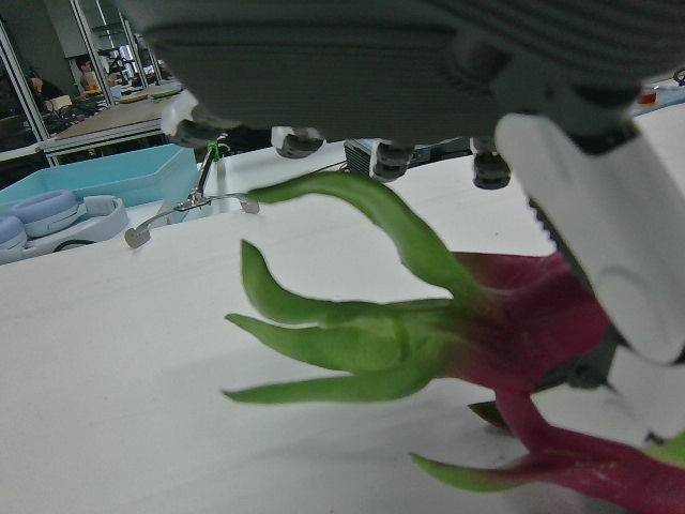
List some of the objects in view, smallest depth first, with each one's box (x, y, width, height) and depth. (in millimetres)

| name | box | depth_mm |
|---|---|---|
| red dragon fruit | [225, 173, 460, 341] | 160 |
| purple and white headphones | [0, 190, 128, 74] | 700 |
| light blue plastic bin | [0, 145, 198, 70] | 812 |

